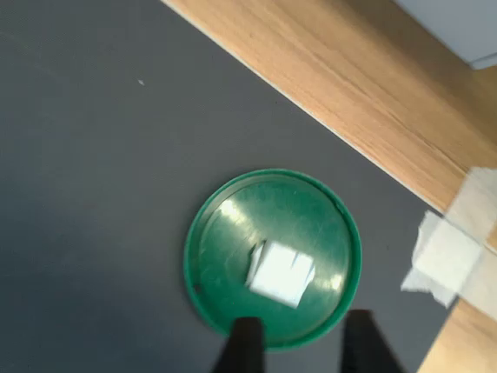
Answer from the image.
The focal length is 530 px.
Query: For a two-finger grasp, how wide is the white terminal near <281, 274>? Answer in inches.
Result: It's about 1.1 in across.
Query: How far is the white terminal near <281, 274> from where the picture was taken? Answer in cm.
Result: The camera is 24.9 cm from the white terminal near <281, 274>.
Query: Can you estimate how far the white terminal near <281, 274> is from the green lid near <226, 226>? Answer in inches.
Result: Roughly 1.4 in.
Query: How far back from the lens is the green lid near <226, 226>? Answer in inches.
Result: Somewhere near 9.8 in.
